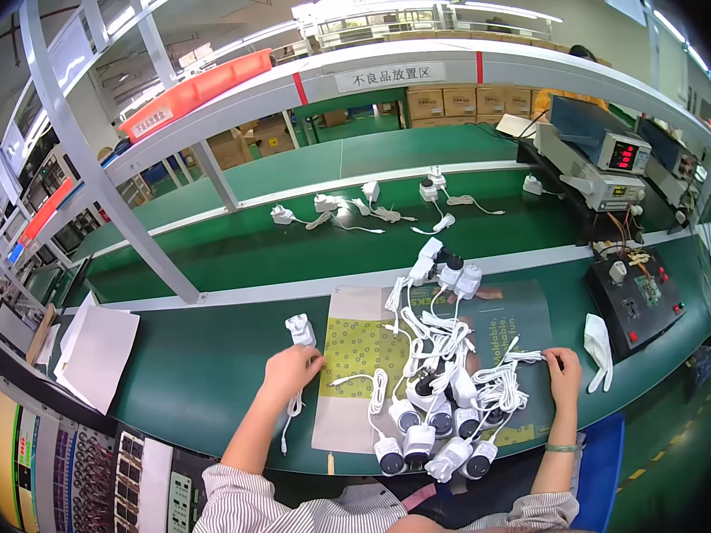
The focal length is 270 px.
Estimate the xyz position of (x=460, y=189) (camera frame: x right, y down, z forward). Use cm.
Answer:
(35.3, -25.4, 83.6)

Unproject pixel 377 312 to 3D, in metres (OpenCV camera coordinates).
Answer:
(0.047, 0.100, 0.584)

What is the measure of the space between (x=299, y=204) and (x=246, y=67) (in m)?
0.49

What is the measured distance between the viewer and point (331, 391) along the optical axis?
48.8cm

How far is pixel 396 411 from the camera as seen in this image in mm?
418

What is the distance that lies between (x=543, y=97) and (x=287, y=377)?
5.315 ft

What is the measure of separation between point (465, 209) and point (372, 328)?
0.46 metres

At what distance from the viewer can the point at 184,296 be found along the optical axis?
0.69 metres

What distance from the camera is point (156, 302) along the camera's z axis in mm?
742

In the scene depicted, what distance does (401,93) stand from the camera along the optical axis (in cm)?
226.7

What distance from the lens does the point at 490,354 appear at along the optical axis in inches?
18.67

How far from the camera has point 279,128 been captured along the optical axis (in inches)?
105.57

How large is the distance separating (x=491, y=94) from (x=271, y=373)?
2813mm

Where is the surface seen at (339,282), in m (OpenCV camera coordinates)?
(-0.038, 0.037, 0.643)

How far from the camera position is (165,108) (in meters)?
0.35

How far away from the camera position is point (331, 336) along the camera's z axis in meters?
0.56
